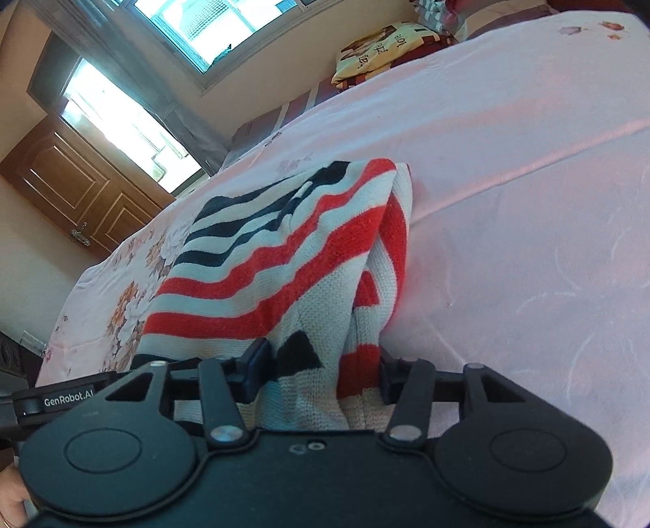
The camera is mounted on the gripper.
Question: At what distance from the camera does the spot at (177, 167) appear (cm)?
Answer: 348.4

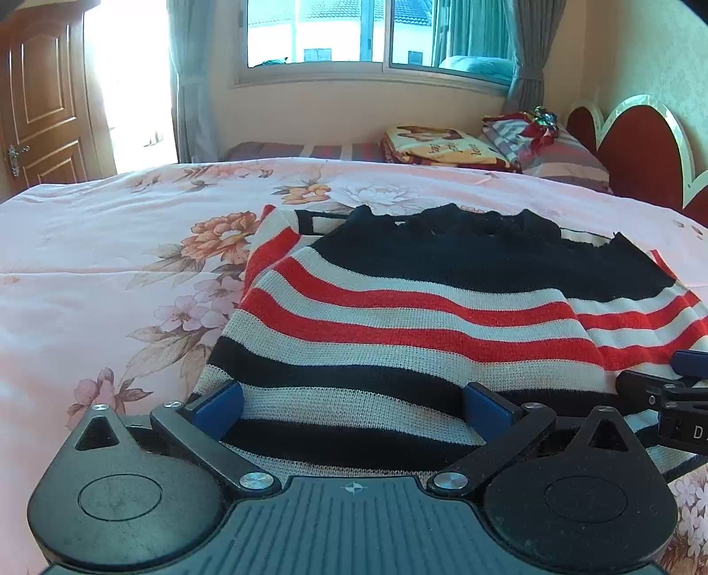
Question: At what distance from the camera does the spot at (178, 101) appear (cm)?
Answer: 136.3

